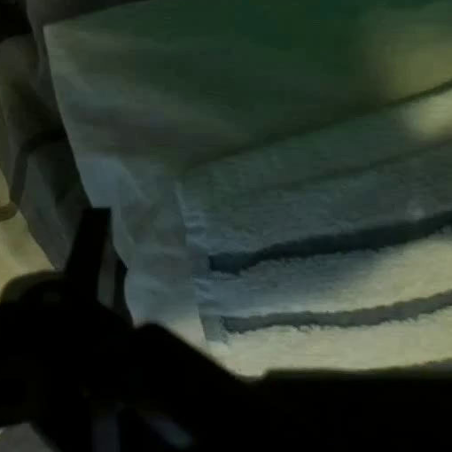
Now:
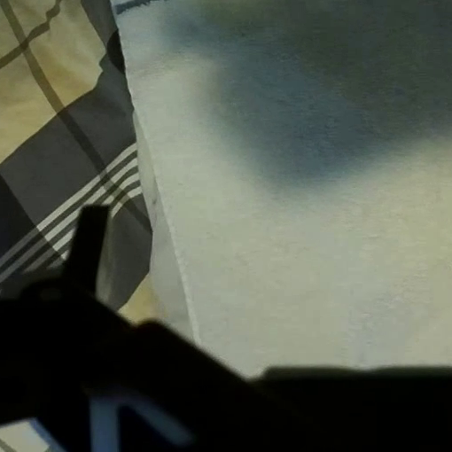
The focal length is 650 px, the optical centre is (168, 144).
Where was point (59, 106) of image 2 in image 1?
hidden
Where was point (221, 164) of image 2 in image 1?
out of view
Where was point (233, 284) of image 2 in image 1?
out of view
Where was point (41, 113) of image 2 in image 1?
out of view
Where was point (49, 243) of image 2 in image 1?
out of view
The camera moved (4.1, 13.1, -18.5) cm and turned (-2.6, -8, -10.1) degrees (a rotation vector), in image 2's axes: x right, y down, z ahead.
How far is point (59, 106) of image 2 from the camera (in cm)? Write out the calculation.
Match in image 1: hidden, so can't triangulate
Estimated depth ~ 52.2 cm
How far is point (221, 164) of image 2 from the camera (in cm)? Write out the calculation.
Match in image 1: out of view, so can't triangulate
Estimated depth ~ 41.5 cm
